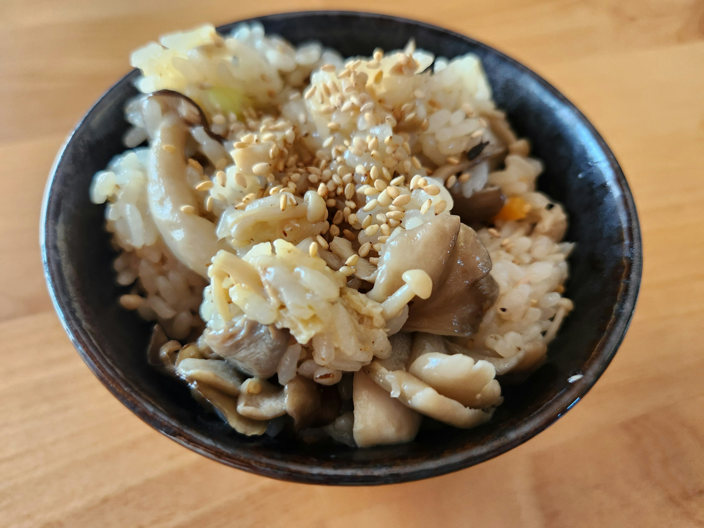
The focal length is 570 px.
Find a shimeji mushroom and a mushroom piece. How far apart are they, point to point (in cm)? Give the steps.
Shimeji mushroom: pixel (425, 398), depth ≈ 10.0 cm
Mushroom piece: pixel (178, 195), depth ≈ 12.1 cm
Offset in the image plane ≈ 6.2 cm
Depth offset = 12.1 - 10.0 = 2.1 cm
Distance = sqrt(offset in the image plane^2 + depth offset^2) = sqrt(6.2^2 + 2.1^2) = 6.5 cm
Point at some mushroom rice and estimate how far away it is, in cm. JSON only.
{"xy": [333, 235], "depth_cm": 12.2}
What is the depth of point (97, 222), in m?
0.131
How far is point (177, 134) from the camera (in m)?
0.128
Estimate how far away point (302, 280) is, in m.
0.099
